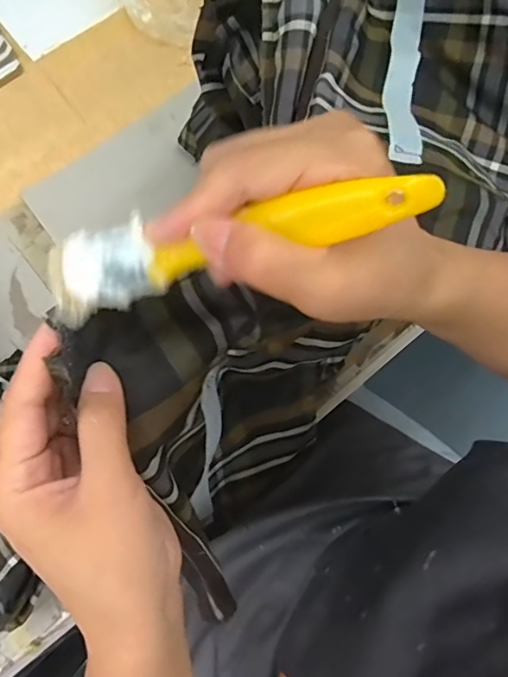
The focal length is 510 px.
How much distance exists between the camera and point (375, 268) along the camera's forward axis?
18.8cm

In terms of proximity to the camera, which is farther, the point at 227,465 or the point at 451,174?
the point at 227,465

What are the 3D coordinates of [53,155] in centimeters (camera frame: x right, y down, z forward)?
(-24.6, -22.6, 62.4)

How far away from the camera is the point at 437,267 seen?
0.727 feet

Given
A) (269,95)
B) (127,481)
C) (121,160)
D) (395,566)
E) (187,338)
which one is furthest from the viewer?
(121,160)

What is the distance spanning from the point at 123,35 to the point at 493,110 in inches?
19.67

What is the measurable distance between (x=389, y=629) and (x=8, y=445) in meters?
0.224

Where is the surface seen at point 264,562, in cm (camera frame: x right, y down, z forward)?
(1.3, 26.3, 59.5)

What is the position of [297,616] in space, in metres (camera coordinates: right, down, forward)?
(0.045, 0.290, 0.528)

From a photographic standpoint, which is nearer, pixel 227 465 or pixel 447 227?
pixel 447 227

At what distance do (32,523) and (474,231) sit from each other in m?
0.321

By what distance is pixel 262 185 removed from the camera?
0.174 m

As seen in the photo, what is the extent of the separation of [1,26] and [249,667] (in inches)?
33.00

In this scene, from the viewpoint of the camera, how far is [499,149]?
406mm

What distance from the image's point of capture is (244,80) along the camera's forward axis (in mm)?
406

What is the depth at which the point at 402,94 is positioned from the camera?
401 millimetres

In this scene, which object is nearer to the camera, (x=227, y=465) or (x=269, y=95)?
(x=269, y=95)

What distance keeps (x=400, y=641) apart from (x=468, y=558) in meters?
0.058

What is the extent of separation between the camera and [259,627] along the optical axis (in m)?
0.543

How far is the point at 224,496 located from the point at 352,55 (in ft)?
1.217

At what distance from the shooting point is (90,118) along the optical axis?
64.1cm

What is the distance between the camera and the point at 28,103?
2.107ft

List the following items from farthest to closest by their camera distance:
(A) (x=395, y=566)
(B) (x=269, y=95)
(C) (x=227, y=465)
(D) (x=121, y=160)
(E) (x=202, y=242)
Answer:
(D) (x=121, y=160) > (C) (x=227, y=465) > (B) (x=269, y=95) > (A) (x=395, y=566) > (E) (x=202, y=242)
